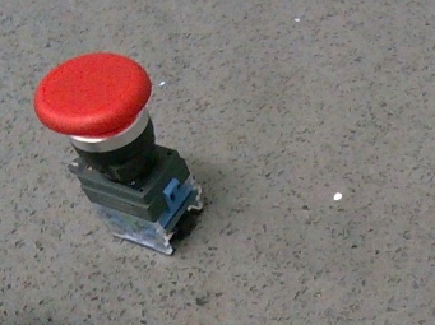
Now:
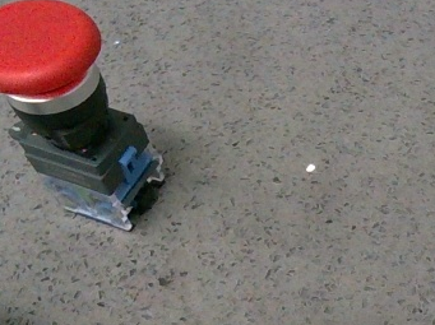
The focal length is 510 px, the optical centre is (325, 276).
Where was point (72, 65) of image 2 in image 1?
[125, 109]
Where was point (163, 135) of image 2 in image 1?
[203, 167]
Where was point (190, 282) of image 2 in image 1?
[225, 302]
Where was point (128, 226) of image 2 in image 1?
[169, 250]
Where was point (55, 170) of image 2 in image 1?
[107, 200]
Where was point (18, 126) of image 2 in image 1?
[76, 162]
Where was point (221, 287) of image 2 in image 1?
[252, 307]
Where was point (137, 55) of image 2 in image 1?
[180, 95]
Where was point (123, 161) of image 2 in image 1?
[166, 191]
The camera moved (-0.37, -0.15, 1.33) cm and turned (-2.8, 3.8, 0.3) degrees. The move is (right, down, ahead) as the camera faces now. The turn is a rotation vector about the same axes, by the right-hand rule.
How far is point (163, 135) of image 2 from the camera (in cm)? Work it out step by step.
Same point in image 1: (203, 167)
Lens distortion: small
Without the rotation = (203, 167) rotated by (2.8, -3.8, -0.3) degrees = (164, 139)
Disparity in y = 139 − 135 = 4 px, too small to triangulate
Estimated depth ≈ 22.8 cm
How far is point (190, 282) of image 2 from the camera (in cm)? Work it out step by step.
Same point in image 1: (225, 302)
Lens distortion: small
Without the rotation = (225, 302) rotated by (2.8, -3.8, -0.3) degrees = (190, 278)
Disparity in y = 278 − 282 = -4 px, too small to triangulate
Estimated depth ≈ 19.6 cm
